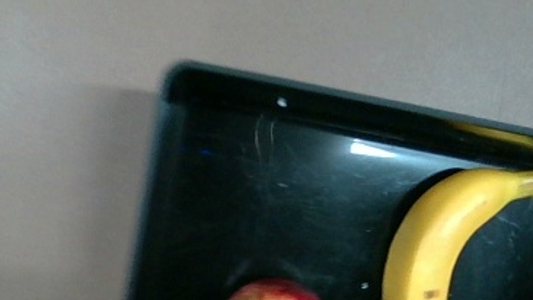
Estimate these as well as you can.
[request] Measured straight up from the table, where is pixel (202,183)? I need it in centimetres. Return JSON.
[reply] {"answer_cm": 0.0}
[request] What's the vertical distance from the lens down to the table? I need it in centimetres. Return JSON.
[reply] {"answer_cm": 39.7}
